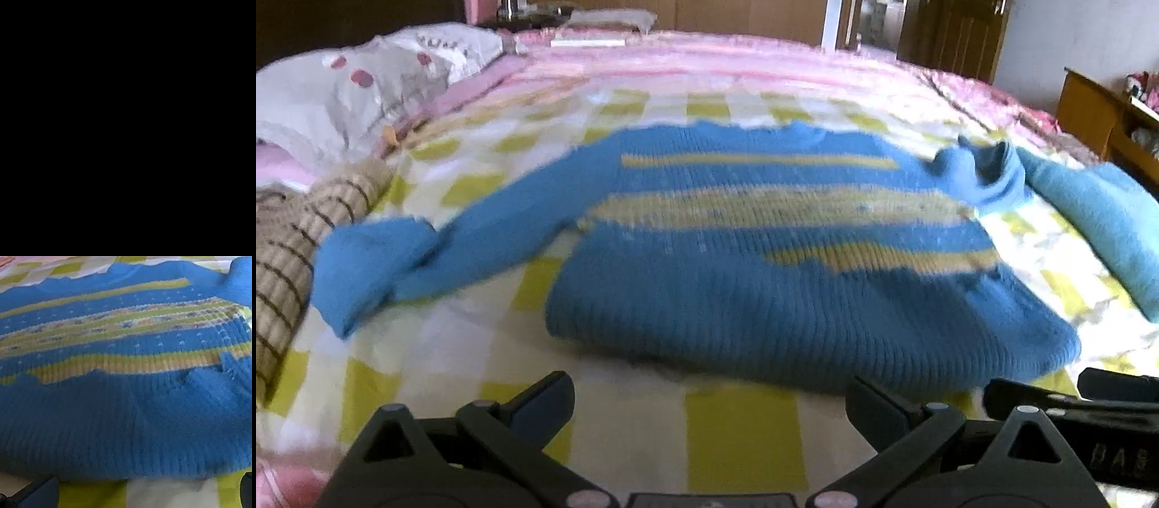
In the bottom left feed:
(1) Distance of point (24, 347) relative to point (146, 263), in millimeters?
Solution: Just about 259 mm.
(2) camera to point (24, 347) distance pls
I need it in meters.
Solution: That's 0.345 m.
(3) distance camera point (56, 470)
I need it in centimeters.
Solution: About 19.5 cm.
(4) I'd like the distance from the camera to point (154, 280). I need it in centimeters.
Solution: Depth: 41.8 cm.
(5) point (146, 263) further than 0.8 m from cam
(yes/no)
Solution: No.
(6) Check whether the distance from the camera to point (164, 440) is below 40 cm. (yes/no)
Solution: Yes.
